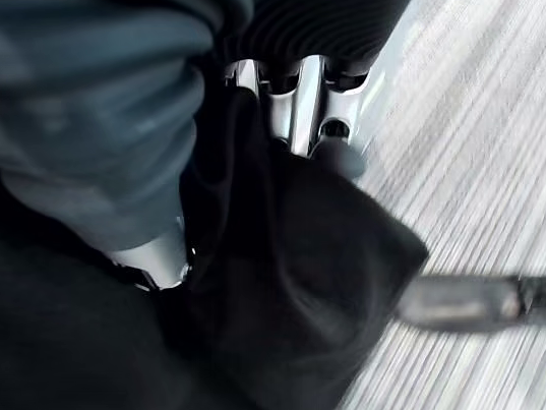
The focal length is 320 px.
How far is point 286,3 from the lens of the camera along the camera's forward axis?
0.072 m

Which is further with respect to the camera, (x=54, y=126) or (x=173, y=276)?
(x=173, y=276)

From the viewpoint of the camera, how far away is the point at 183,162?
74 mm

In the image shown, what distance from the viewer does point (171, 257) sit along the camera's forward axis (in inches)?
3.62

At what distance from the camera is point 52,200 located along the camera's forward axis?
0.063m

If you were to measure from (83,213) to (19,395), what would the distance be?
0.038 m

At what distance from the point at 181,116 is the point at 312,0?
3.6 centimetres

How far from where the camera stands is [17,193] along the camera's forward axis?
0.060 meters

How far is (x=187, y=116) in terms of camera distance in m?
0.069

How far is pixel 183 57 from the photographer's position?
2.49 inches

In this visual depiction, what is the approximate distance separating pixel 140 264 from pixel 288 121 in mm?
75

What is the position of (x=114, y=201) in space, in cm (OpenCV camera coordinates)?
(-3.5, -0.1, 6.8)

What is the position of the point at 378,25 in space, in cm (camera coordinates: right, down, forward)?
(2.4, -4.2, 8.3)

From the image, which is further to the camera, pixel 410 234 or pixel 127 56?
pixel 410 234

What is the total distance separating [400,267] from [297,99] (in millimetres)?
69

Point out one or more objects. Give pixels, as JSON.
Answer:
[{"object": "black laundry", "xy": [286, 309]}]

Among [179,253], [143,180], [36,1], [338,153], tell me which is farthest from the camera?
[338,153]

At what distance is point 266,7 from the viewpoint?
0.236 ft
